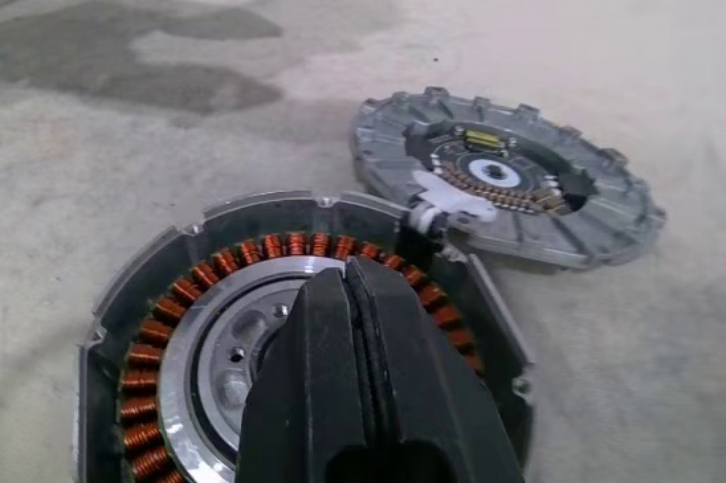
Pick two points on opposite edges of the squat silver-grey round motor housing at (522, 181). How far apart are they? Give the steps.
Actual span ≈ 9.3 cm
Edge pixels: (351, 144), (663, 212)
Apparent span = √((663 − 351)² + (212 − 144)²) = 319 px
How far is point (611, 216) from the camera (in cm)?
14.7
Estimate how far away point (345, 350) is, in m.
0.07
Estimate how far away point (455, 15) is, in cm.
24.0
